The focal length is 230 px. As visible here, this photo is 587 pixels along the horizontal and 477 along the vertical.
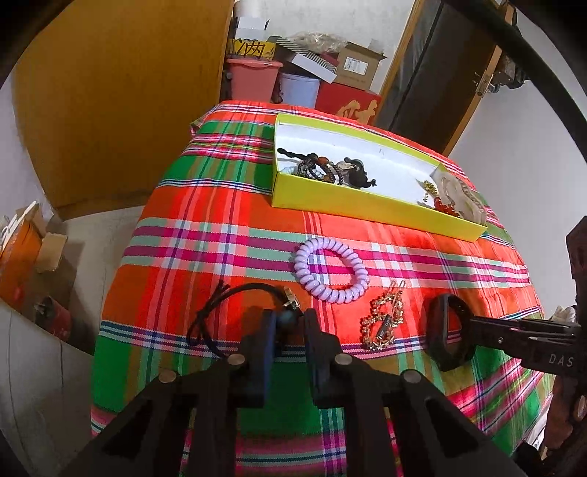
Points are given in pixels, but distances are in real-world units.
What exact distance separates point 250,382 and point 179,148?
2.553 ft

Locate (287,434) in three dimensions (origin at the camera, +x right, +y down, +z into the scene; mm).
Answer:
(-2, 94, 91)

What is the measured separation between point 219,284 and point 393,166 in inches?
11.29

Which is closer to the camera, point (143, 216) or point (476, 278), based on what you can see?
point (143, 216)

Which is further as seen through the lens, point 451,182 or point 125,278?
point 451,182

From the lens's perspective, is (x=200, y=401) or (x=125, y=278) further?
(x=125, y=278)

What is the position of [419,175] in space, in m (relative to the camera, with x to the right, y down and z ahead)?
(0.205, -0.128, 0.300)

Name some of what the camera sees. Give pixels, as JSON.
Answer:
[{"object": "limp black hair tie", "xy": [235, 294]}]

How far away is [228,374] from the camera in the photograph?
7.0cm

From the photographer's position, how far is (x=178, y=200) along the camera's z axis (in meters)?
0.166

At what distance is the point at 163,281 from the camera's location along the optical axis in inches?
4.94

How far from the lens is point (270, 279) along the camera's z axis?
0.144m

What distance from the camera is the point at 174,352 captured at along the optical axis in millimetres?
103

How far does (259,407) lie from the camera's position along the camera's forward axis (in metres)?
0.067

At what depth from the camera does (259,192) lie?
0.623 feet

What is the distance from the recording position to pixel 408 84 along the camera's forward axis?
1.211m

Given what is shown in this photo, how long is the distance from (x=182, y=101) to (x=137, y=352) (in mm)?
691

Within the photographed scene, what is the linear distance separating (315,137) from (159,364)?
296 mm
